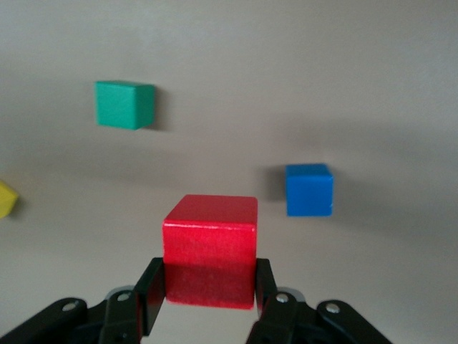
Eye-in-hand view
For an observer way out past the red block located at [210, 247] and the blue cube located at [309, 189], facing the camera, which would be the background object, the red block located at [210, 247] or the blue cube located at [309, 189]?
the red block
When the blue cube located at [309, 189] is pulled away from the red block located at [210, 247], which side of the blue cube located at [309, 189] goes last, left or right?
left
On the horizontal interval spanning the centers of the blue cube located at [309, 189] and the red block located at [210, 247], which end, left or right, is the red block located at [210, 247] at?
left
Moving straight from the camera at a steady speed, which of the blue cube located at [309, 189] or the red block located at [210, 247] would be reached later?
the blue cube
